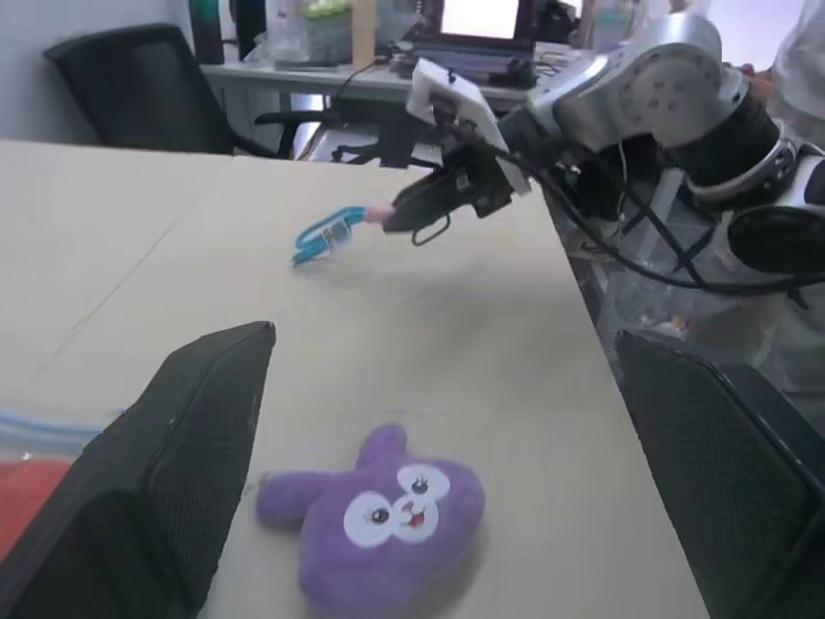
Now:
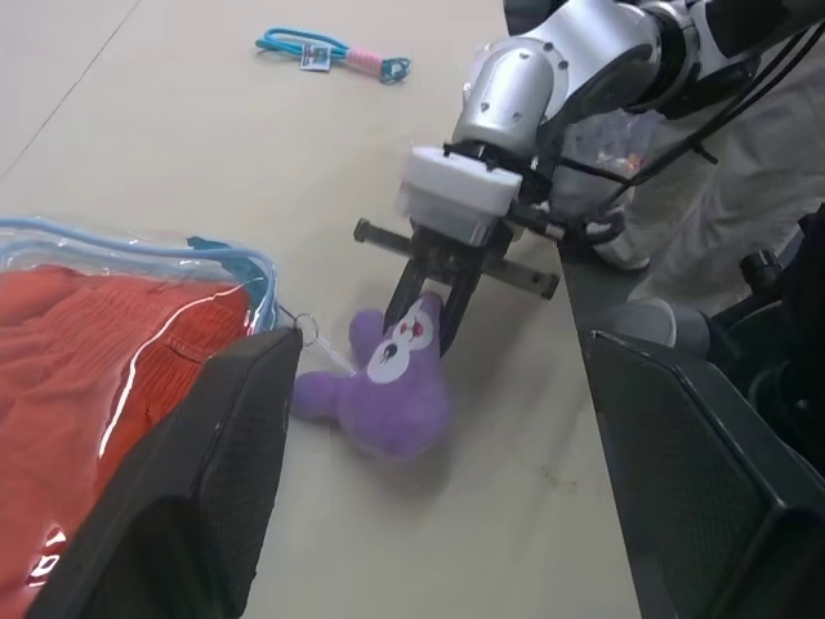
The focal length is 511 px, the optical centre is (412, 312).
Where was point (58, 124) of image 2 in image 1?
[70, 324]
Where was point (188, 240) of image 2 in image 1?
hidden
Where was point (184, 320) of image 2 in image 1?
hidden
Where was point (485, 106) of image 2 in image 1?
moved
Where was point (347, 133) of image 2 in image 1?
[372, 332]
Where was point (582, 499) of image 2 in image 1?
out of view
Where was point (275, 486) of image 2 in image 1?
on the gripper
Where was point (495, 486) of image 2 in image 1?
out of view
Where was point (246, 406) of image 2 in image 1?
on the gripper
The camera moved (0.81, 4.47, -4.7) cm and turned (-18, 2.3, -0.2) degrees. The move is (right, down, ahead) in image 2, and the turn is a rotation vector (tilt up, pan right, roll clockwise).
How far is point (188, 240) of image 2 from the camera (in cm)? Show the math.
Same point in image 1: hidden, so can't triangulate
Depth ~ 33.4 cm
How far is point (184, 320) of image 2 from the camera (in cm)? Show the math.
Same point in image 1: hidden, so can't triangulate
Depth ~ 28.2 cm
